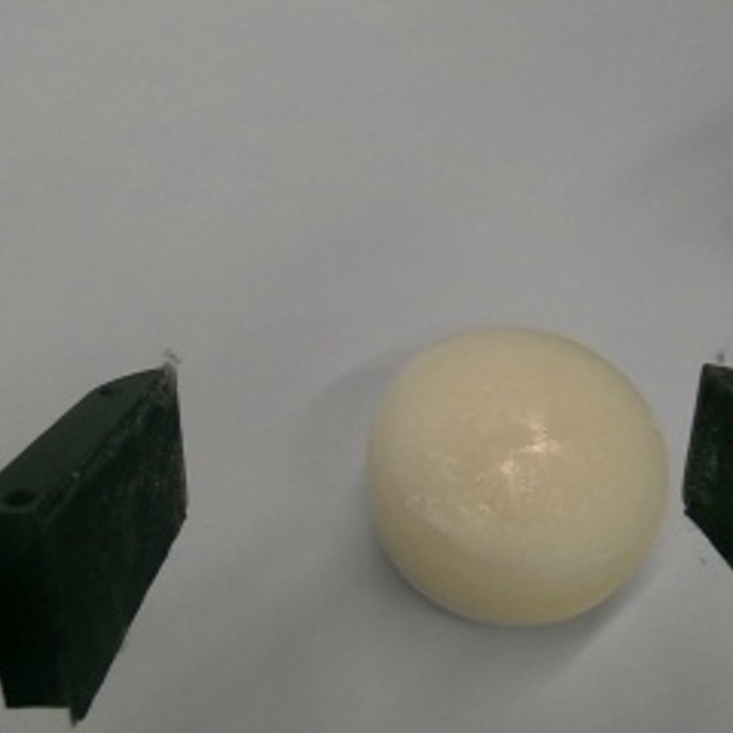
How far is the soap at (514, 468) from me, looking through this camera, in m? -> The camera is 0.14 m from the soap at (514, 468).
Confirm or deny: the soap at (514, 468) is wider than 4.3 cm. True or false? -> True
